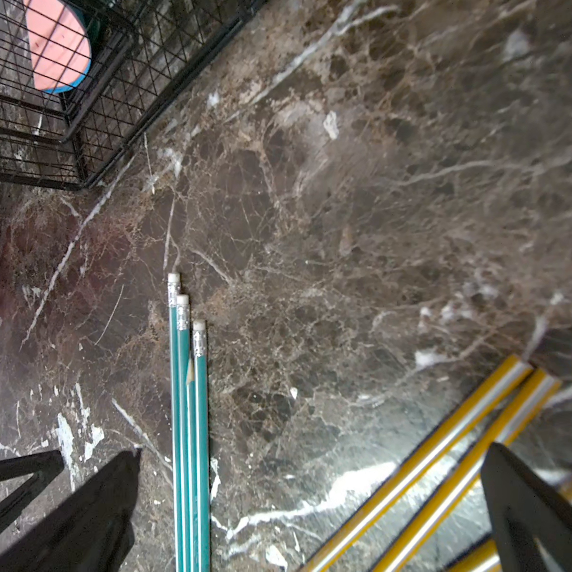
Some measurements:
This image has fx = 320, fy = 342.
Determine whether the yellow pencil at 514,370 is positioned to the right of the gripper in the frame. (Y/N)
Y
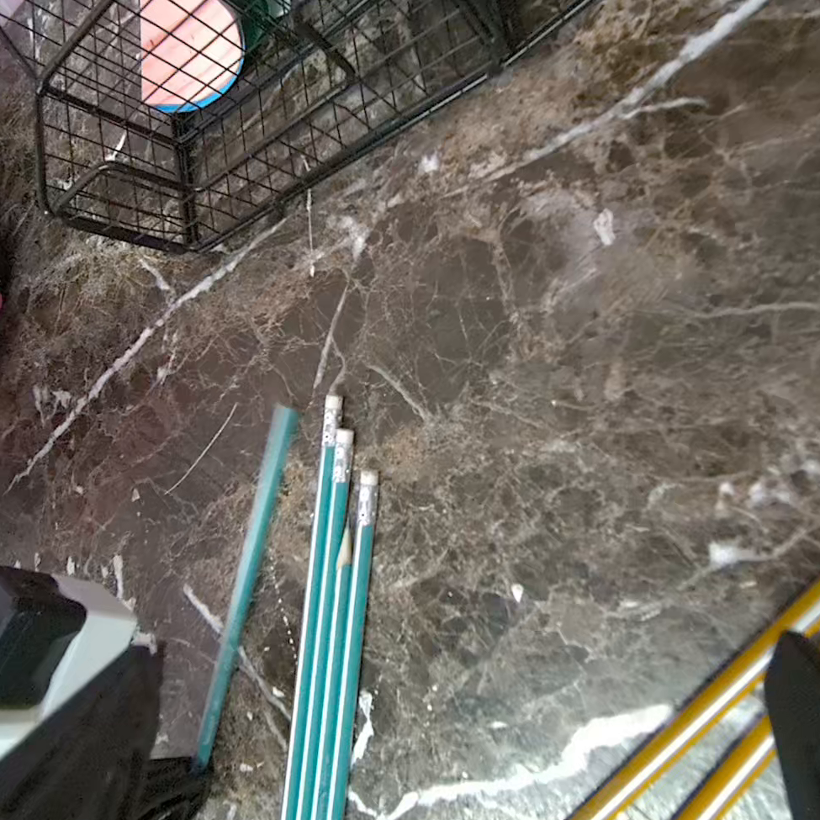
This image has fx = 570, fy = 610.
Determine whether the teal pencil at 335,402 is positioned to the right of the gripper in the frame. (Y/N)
N
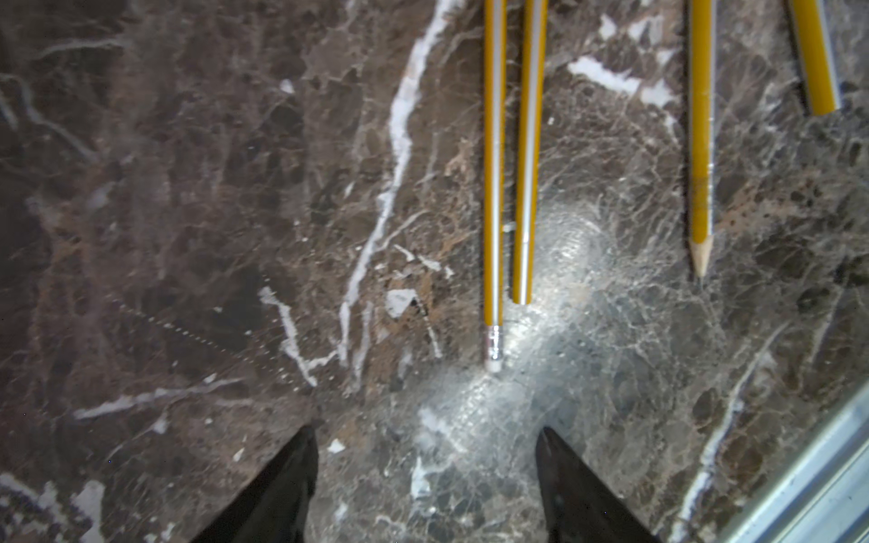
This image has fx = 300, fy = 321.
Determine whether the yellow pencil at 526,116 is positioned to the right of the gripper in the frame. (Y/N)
Y
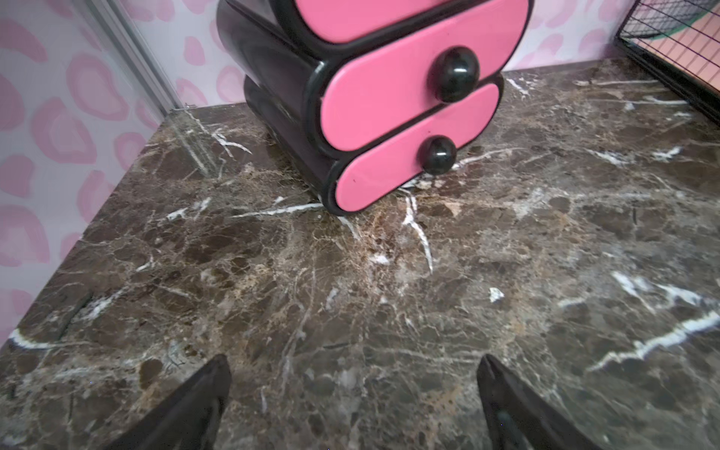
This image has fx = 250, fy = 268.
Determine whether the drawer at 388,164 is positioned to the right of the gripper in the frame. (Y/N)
Y
